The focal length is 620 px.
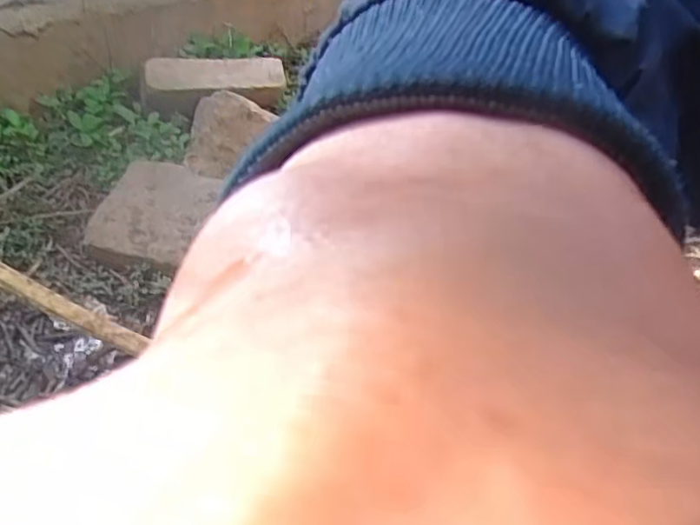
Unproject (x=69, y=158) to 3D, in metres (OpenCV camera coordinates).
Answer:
(-0.515, -0.190, 1.140)

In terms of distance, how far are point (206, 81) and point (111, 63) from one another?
17.4cm

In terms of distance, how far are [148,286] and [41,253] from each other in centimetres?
19.2

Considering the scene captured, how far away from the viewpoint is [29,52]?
109.4 centimetres

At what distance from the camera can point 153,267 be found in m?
0.958

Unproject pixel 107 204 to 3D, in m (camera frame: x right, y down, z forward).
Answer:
(-0.403, -0.096, 1.033)

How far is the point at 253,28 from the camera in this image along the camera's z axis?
55.74 inches

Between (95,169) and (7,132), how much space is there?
15.6 centimetres

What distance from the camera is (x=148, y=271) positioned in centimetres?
95.6

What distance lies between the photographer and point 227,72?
4.017ft

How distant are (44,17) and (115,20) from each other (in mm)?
133

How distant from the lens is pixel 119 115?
1.183m

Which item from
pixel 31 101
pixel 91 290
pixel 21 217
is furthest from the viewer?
pixel 31 101

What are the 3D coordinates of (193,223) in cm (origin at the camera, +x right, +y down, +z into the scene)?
(-25.1, -6.2, 99.8)

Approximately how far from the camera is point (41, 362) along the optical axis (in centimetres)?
85.4

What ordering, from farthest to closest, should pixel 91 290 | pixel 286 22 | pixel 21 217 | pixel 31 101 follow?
1. pixel 286 22
2. pixel 31 101
3. pixel 21 217
4. pixel 91 290

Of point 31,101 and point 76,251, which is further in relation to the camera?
point 31,101

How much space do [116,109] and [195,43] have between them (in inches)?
8.81

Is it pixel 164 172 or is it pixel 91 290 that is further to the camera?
pixel 164 172

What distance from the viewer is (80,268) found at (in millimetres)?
961

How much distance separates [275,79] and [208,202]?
375 mm

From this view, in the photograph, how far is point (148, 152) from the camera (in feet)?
3.848

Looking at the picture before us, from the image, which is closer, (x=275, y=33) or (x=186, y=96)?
(x=186, y=96)
